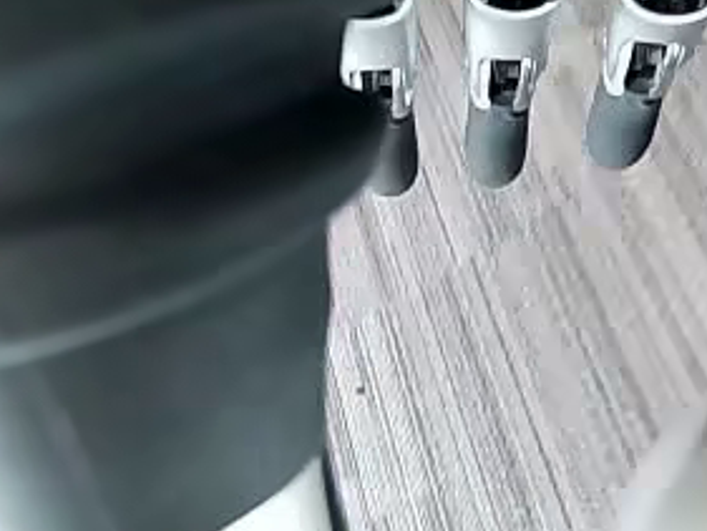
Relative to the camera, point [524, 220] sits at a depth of 66 centimetres.
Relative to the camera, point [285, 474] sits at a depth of 7 centimetres.
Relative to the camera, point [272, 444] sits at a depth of 7 centimetres.
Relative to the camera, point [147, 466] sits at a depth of 6 centimetres.
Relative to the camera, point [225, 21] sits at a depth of 5 centimetres.
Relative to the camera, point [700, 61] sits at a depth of 59 centimetres.
